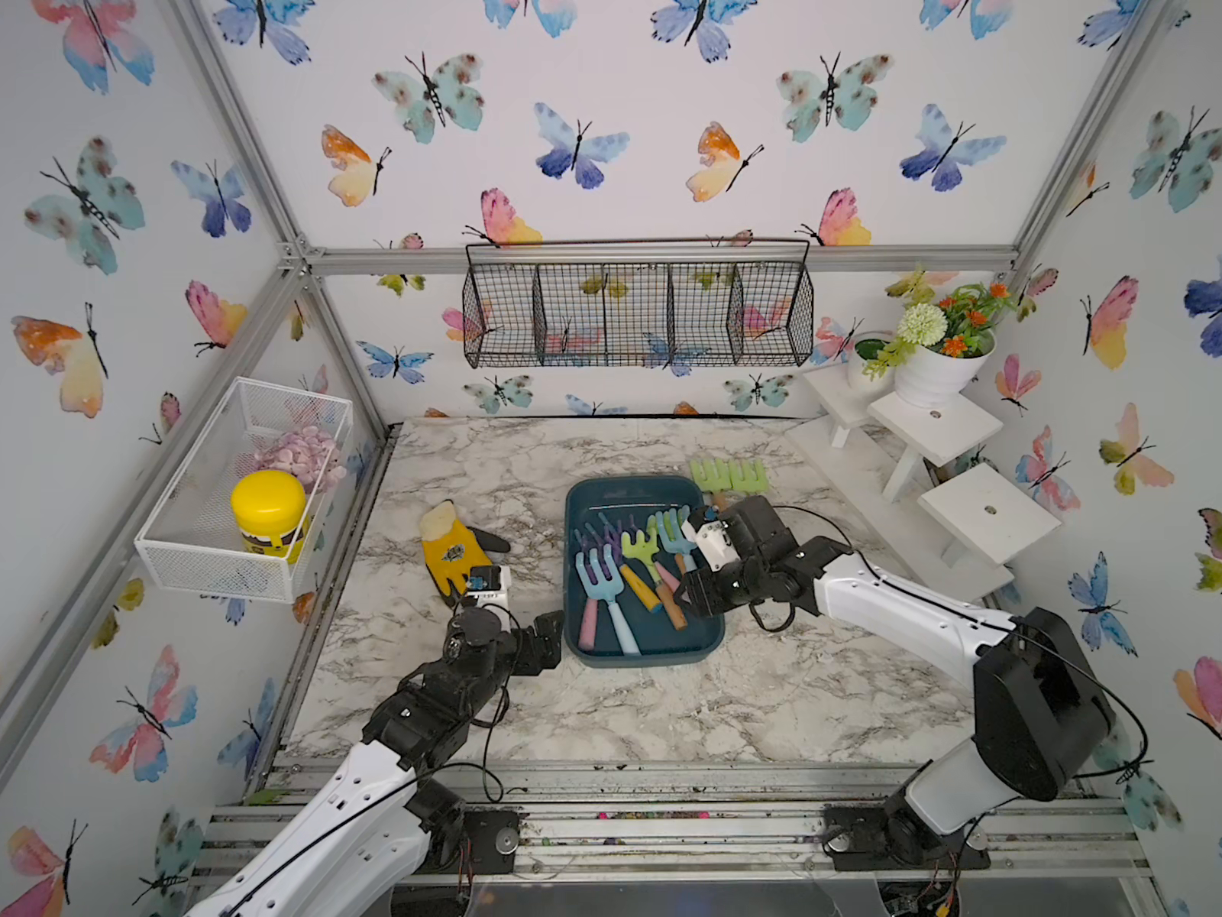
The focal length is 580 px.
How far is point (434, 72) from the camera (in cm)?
77.8
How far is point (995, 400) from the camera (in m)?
1.041
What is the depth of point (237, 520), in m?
0.647
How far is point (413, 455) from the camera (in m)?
1.192
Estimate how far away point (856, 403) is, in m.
1.050
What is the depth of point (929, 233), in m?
0.948
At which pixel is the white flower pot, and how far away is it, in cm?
(932, 377), 89.4 cm
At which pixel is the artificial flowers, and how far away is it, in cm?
(962, 324), 84.3 cm
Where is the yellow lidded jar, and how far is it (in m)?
(269, 503), 0.645 m
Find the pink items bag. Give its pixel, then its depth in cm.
(311, 455), 70.5 cm
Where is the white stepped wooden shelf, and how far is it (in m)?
(956, 529), 0.882 m
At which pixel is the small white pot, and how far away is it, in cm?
(877, 383), 102.4 cm
